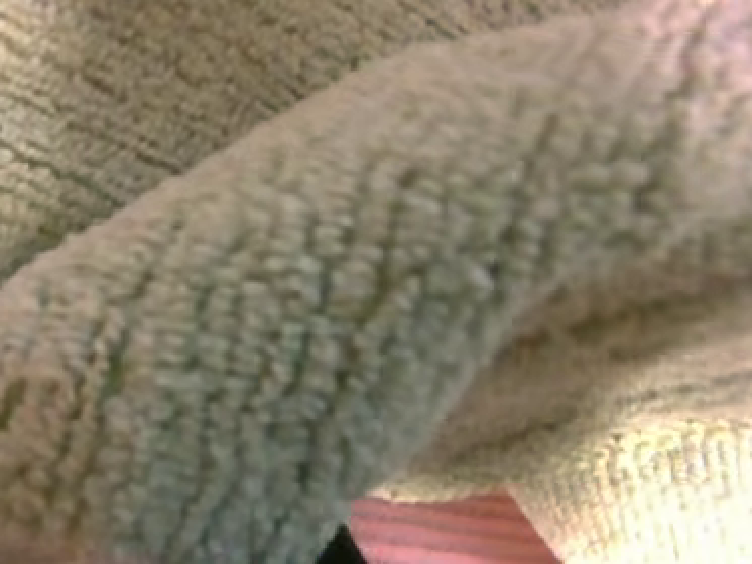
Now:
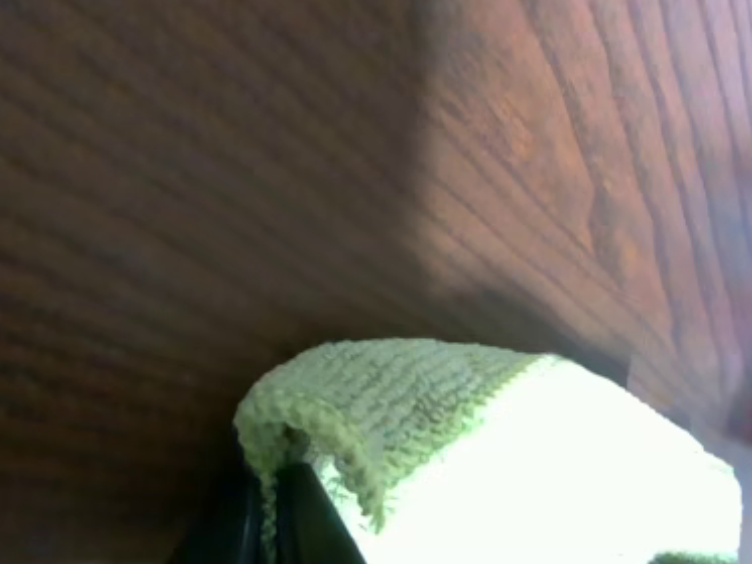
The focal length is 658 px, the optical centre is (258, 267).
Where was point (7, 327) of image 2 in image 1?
out of view
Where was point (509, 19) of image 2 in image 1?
out of view
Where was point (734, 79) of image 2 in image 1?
out of view
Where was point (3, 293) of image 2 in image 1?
out of view
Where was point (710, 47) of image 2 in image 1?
out of view
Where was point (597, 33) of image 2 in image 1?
out of view
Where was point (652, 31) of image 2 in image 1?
out of view
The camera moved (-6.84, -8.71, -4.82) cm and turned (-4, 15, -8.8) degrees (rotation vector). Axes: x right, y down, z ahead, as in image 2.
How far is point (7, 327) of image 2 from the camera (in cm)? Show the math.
In image 1: out of view, so can't triangulate
Depth by eye ≈ 6.7 cm
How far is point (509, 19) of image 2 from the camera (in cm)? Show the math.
In image 1: out of view, so can't triangulate
Depth by eye ≈ 10.6 cm
